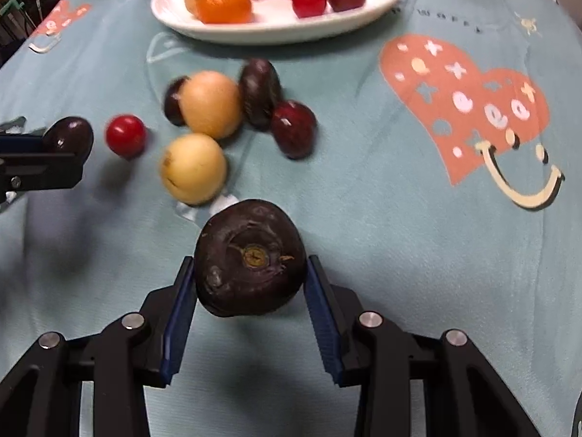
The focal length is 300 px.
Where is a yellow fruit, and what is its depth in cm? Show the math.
Position in the image: (193, 166)
Edge pixels: (179, 137), (207, 200)
Size in pixels = sqrt((207 - 179)^2 + (200 - 137)^2) = 69 px
Physical size: about 3.8 cm
Distance = focal length * physical size / size in pixels = 300 * 3.8 / 69 = 16.5 cm
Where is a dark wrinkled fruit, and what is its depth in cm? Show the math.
Position in the image: (250, 251)
Edge pixels: (246, 200), (253, 315)
Size in pixels = sqrt((253 - 246)^2 + (315 - 200)^2) = 115 px
Physical size: about 4.5 cm
Distance = focal length * physical size / size in pixels = 300 * 4.5 / 115 = 11.7 cm
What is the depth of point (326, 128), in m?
0.180
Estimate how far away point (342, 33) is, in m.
0.217
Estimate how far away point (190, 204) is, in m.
0.174
